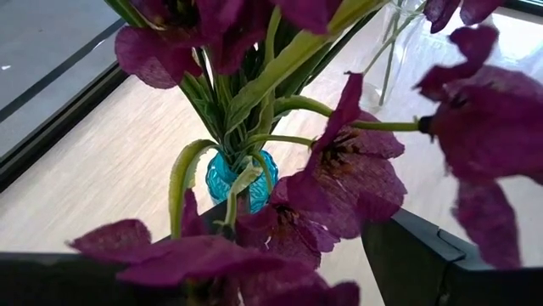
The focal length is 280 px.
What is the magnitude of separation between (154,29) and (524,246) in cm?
41.1

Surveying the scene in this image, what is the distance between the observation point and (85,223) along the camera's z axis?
290mm

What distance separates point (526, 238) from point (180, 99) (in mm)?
458

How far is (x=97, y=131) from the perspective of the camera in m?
0.348

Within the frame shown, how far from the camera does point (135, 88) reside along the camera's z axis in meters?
0.386

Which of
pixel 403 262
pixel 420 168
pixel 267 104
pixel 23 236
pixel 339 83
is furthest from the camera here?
pixel 339 83

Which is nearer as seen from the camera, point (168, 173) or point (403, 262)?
point (403, 262)

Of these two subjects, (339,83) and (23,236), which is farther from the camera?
(339,83)

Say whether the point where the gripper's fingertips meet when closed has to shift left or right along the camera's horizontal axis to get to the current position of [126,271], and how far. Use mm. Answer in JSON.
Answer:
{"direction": "left", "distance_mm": 30}

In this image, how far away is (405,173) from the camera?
1.124ft

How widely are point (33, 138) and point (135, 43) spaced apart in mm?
341

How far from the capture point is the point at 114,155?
333 millimetres

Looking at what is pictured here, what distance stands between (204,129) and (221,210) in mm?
287

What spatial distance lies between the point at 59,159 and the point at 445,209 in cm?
46.1

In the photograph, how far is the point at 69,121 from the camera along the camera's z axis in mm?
343

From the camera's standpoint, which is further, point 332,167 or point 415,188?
point 415,188

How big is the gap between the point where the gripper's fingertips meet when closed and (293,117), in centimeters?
27.8

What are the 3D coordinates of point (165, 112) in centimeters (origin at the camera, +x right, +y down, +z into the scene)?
(-14.7, -5.8, 36.9)

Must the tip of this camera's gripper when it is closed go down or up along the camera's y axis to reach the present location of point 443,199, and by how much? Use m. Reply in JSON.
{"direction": "down", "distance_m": 0.033}

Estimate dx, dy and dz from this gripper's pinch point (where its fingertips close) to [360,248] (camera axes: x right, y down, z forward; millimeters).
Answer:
(82, 80, 184)

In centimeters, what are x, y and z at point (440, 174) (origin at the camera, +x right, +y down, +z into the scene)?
(21.0, 2.4, 34.5)

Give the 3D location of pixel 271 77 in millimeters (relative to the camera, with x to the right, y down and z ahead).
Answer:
(-1, -26, 90)

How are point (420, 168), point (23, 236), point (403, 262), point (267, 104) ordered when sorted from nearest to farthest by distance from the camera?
1. point (403, 262)
2. point (267, 104)
3. point (23, 236)
4. point (420, 168)

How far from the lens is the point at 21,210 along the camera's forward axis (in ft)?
0.960

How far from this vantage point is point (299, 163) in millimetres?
342

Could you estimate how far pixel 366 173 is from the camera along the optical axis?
0.085m

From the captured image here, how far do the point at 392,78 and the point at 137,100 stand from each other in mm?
378
